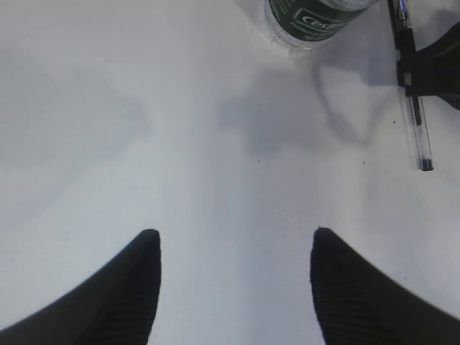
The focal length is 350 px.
required lateral move for the bottle at 316,17: right
gripper line to the bottle at 316,17, vertical (wrist cam) (centimetres; positive means up): +8
TCP to the bottle at 316,17 along tool axis (centimetres): 12
